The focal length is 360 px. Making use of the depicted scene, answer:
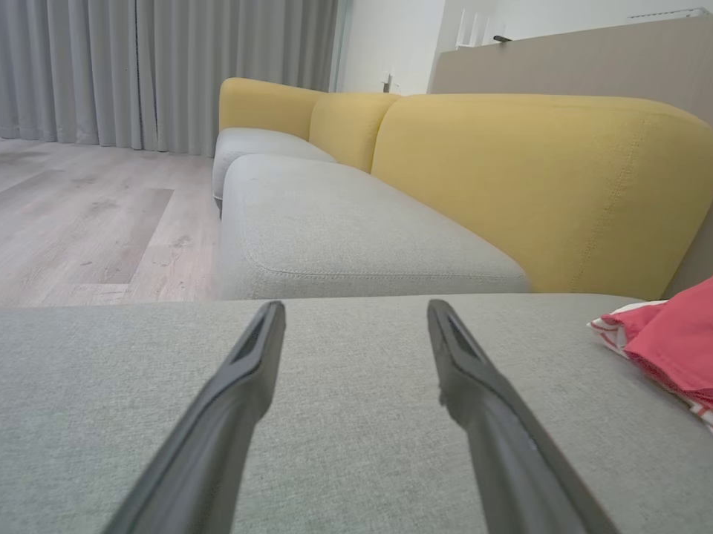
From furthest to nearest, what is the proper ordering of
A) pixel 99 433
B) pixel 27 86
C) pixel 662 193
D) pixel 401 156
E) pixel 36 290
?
pixel 27 86
pixel 401 156
pixel 36 290
pixel 662 193
pixel 99 433

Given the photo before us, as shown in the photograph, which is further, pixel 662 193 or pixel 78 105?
pixel 78 105

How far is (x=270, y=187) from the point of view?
0.89 m

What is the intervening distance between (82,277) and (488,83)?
154.2 centimetres

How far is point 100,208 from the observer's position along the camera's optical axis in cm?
159.4

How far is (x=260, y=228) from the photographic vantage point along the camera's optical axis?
64.7 centimetres

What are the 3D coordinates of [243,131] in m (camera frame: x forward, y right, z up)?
(2.202, -0.677, 0.816)

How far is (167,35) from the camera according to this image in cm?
287.5

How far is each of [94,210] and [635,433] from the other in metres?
1.92

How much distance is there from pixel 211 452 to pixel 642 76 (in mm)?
1194

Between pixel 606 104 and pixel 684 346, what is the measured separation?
574 millimetres

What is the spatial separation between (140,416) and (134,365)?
5.2 centimetres

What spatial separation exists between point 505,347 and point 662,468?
135mm

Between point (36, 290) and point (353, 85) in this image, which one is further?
point (353, 85)

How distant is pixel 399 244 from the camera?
2.115 feet

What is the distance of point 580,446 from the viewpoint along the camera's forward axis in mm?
223

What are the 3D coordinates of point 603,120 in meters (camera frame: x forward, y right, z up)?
(0.660, 0.449, 0.267)

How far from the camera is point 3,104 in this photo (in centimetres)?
267.4

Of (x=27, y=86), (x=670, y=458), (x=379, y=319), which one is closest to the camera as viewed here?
(x=670, y=458)

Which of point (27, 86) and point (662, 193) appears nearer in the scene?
point (662, 193)

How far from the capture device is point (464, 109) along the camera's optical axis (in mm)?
1055

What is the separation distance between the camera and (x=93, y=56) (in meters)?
2.76

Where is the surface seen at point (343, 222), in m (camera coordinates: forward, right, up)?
(0.679, -0.024, 0.082)
